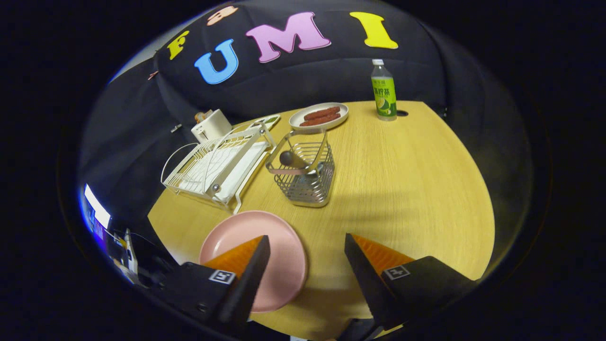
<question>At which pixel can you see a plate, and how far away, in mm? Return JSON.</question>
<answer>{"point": [283, 259], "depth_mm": 188}</answer>
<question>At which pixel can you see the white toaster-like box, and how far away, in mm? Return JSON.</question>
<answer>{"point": [211, 125], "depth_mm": 545}</answer>
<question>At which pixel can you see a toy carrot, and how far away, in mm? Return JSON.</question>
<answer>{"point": null, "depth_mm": null}</answer>
